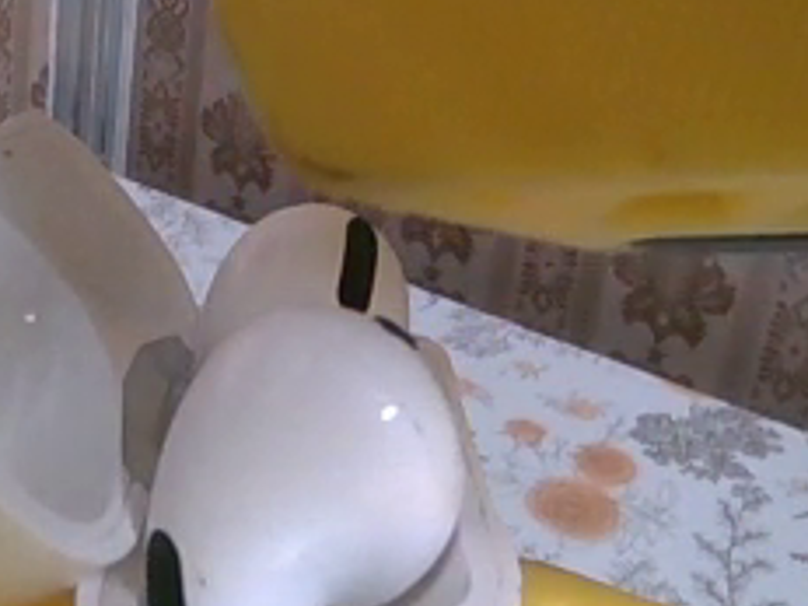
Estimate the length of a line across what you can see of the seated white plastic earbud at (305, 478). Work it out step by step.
Physical size ≈ 1.5 cm
Endpoints: (159, 478), (466, 478)
Apparent size = 466 - 159 = 307 px
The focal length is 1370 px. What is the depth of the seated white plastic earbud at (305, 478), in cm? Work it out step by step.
Distance from the camera = focal length * physical size / apparent size = 1370 * 1.5 / 307 = 6.7 cm
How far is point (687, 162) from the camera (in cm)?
7.9
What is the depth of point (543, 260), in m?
0.789
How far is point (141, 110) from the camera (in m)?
0.923
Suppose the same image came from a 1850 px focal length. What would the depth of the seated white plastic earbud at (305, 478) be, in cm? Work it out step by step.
Distance from the camera = focal length * physical size / apparent size = 1850 * 1.5 / 307 = 9.0 cm
